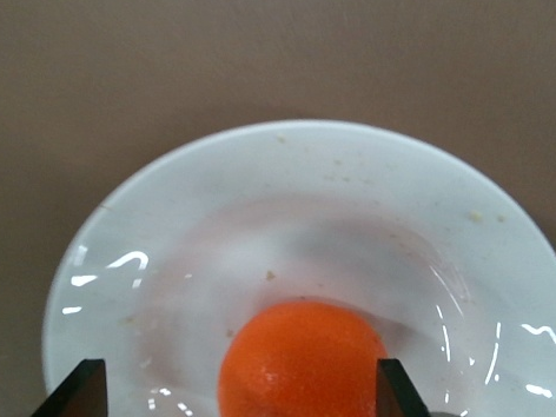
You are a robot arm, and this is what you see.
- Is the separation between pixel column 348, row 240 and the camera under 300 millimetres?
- yes
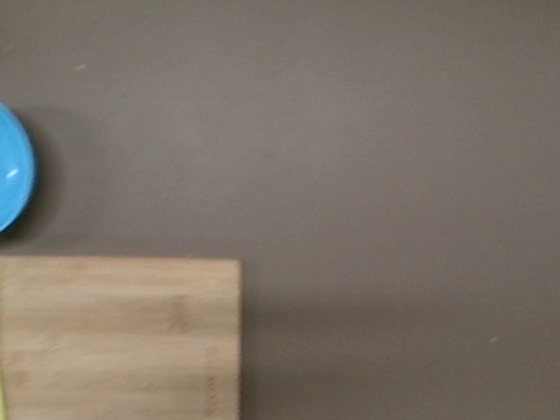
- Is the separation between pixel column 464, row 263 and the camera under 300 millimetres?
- no
